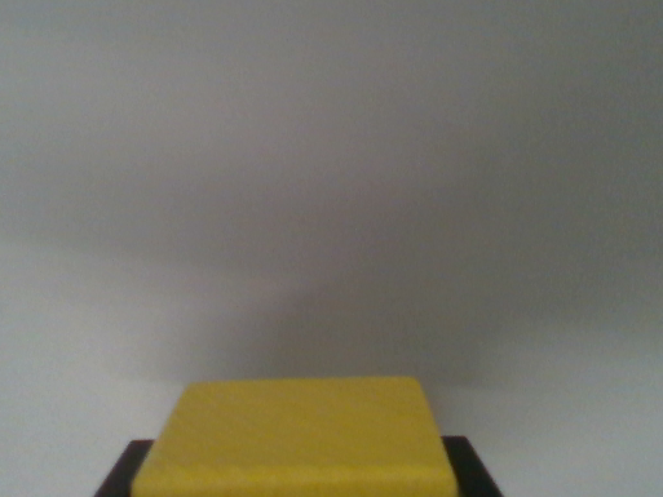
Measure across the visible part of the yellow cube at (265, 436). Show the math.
Physical span ~ 4.3 cm
Edges: (159, 436), (440, 436)
Span in the image = 440 - 159 = 281 px
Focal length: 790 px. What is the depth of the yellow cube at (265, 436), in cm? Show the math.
Depth = focal length * physical span / span in the image = 790 * 4.3 / 281 = 12.1 cm
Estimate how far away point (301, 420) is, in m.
0.12
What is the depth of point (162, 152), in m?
0.17
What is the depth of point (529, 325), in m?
0.16
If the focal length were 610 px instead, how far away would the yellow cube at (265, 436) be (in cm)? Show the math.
Depth = focal length * physical span / span in the image = 610 * 4.3 / 281 = 9.3 cm
